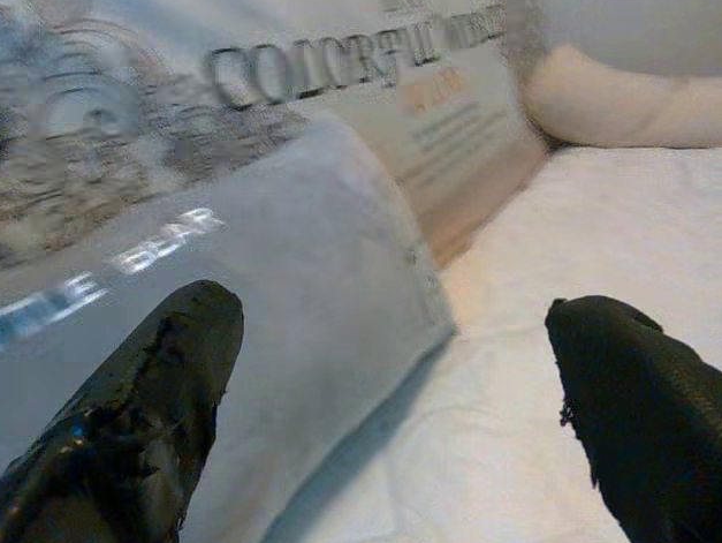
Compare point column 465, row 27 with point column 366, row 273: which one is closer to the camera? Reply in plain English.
Looking at point column 465, row 27 and point column 366, row 273, the camera sits closer to point column 366, row 273.
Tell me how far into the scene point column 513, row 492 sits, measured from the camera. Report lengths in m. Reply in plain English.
In camera coordinates, point column 513, row 492 has a depth of 0.316 metres.
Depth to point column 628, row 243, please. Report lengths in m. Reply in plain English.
The camera's distance to point column 628, row 243 comes out to 0.605 metres.
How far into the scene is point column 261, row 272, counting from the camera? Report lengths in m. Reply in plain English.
The z-distance from the camera to point column 261, row 272 is 0.288 metres.
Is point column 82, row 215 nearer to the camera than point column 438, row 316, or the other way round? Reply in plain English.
Of point column 82, row 215 and point column 438, row 316, the one nearer the lens is point column 82, row 215.
